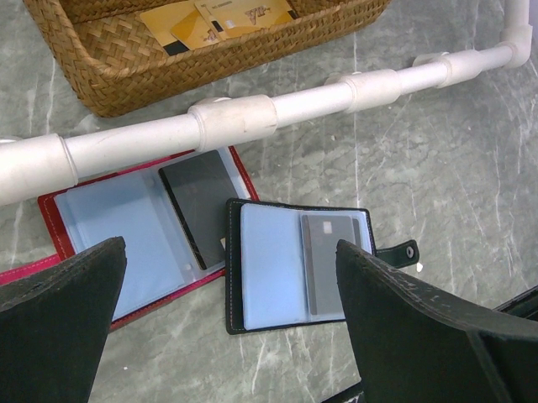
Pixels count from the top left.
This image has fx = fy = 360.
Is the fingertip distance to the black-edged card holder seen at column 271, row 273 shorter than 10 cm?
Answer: nope
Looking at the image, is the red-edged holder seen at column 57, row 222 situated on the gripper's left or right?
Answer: left
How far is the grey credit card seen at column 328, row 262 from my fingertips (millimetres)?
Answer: 190 mm
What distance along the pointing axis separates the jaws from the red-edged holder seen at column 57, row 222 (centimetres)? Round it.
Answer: 6 cm
